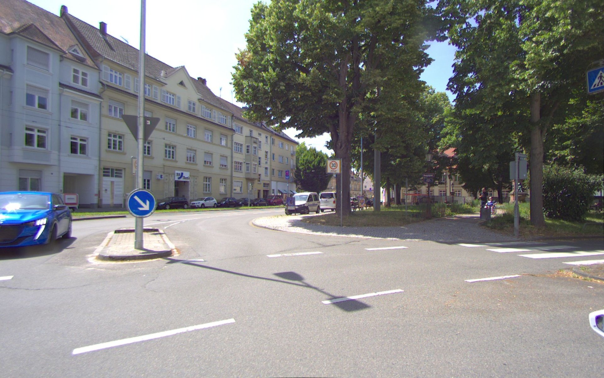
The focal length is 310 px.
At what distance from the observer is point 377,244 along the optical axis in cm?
912

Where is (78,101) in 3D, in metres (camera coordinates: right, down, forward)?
(-21.63, -8.22, 29.64)

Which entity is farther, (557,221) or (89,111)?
(89,111)

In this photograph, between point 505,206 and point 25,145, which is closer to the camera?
point 505,206

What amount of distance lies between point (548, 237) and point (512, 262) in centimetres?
724

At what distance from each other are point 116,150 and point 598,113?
131 ft

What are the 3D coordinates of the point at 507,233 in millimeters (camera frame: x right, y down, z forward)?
(8395, 1661, 12764)

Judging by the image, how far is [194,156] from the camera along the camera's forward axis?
4401 centimetres

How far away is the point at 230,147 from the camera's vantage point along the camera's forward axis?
2035 inches

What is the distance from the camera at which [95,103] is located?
30960mm

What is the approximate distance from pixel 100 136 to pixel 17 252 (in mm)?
29389

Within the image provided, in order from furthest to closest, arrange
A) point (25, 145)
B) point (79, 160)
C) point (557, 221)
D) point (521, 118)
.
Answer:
point (79, 160) → point (25, 145) → point (557, 221) → point (521, 118)

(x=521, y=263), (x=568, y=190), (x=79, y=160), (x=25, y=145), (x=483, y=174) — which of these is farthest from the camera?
(x=483, y=174)

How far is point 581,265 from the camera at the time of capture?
6.47 metres

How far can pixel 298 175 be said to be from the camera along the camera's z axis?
65.9 metres

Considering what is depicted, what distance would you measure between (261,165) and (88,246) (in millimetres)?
54218

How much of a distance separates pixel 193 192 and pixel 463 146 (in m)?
35.8

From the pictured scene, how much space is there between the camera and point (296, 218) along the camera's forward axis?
52.3 ft

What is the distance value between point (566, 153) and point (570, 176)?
202 cm

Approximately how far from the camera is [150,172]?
37111 mm

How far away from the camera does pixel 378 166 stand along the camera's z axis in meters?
26.0

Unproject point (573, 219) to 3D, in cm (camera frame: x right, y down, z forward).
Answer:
(1568, 159, 1803)

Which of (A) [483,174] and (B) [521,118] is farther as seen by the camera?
(A) [483,174]
